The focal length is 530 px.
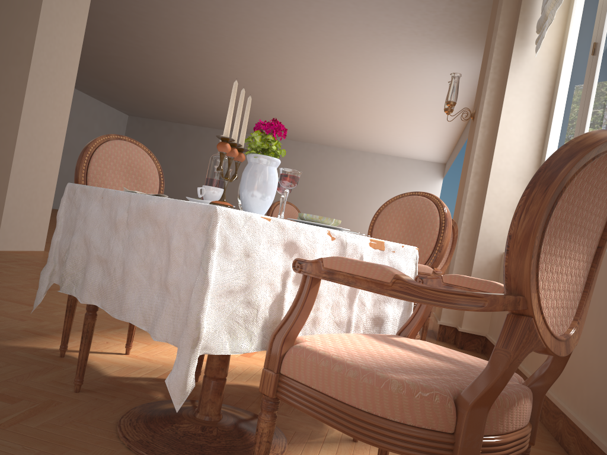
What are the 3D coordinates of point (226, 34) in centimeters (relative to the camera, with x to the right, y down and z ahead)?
(-141, -365, 959)

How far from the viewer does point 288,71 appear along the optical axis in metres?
11.1

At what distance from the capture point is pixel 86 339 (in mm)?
1735

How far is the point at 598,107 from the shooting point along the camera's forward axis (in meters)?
2.94

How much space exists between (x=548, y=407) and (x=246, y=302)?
6.07ft

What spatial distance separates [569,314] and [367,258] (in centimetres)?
54

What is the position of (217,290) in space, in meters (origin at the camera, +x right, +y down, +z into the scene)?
(-0.18, 0.12, 1.08)

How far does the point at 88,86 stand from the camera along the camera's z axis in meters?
16.5

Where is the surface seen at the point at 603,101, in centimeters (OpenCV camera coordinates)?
(164, -73, 288)

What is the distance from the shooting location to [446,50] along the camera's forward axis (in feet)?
27.9

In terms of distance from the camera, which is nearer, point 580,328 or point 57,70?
point 580,328

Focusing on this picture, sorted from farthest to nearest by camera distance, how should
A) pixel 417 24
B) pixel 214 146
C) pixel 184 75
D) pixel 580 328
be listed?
pixel 214 146 > pixel 184 75 > pixel 417 24 > pixel 580 328

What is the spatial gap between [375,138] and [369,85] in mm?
5264

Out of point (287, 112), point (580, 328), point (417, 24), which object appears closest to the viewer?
point (580, 328)

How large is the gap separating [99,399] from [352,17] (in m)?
7.38

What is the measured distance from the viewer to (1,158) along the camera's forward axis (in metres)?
4.81

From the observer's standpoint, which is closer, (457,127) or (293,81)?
(293,81)

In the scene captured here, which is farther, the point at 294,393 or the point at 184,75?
the point at 184,75

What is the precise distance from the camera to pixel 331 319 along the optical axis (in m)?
1.36

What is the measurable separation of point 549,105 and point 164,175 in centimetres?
1779

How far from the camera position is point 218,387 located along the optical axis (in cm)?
157

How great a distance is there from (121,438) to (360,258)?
0.82 meters

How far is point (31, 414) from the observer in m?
1.51
